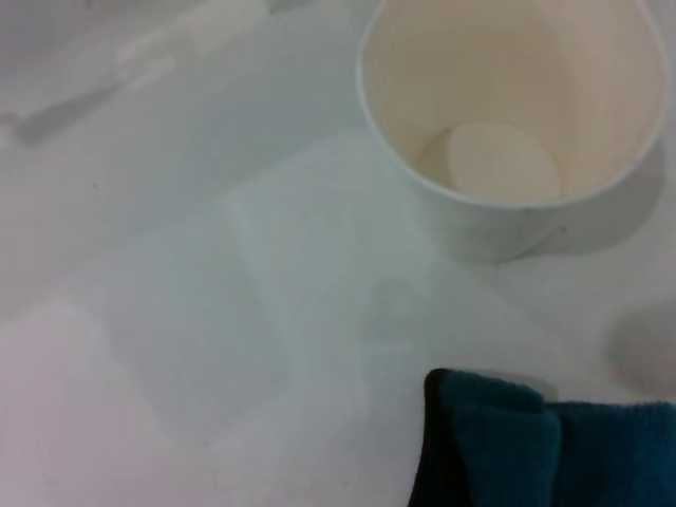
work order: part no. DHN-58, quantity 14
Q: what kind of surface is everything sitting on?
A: it's a smooth, pale white surface with a bit of shine.
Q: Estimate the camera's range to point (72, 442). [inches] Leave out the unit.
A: 8.9
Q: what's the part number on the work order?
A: the part number is DHN-58.
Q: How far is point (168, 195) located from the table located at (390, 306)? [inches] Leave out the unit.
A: 3.8
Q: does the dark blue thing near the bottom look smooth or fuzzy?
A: it looks soft and fuzzy, like fabric.
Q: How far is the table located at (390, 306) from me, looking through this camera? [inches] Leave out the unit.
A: 8.9
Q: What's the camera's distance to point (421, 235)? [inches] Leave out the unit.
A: 9.1
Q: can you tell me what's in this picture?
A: an empty white cup stands on a pale, shiny surface, with a dark teal-blue fuzzy item at the bottom right and some soft shadows and reflections around.
